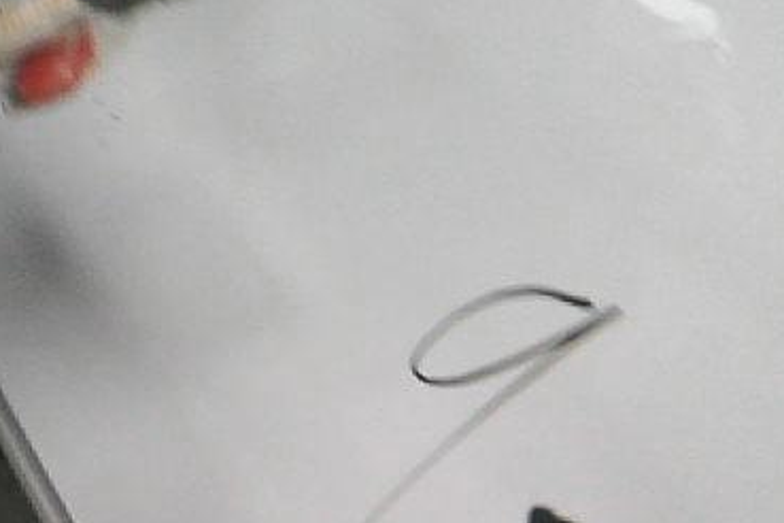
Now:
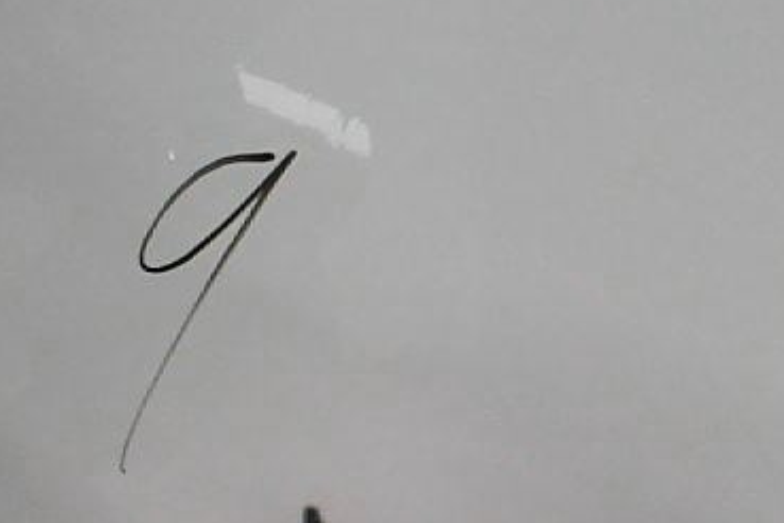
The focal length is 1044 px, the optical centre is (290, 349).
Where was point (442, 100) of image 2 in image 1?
out of view
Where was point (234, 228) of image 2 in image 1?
[521, 371]
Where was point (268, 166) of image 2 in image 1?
[580, 315]
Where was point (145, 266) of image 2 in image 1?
[415, 371]
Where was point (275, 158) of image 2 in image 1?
[591, 308]
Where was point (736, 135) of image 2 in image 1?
out of view
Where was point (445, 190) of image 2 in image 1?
out of view
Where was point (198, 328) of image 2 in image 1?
[456, 460]
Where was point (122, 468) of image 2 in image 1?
out of view
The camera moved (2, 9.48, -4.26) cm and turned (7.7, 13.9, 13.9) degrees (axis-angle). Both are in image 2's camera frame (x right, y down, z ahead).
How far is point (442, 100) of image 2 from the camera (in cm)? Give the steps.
Same point in image 1: out of view, so can't triangulate
Depth by eye ≈ 37.6 cm
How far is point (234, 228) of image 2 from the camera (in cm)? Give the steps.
Same point in image 1: (521, 371)
Lens distortion: small
With the camera's turn undone = (521, 371) rotated by (-7.7, -13.9, -13.9) degrees = (282, 484)
Shift in y = 484 - 228 = 256 px
Pixels from centre = 484 - 349 = 135 px
Depth = (focal length × move down - pixels from centre × move ahead) / shift = (1044 × 9.48 - 135 × (-4.26)) / 256 = (9897.12 - (-575.1)) / 256 = 10472.22 / 256 = 40.9 cm
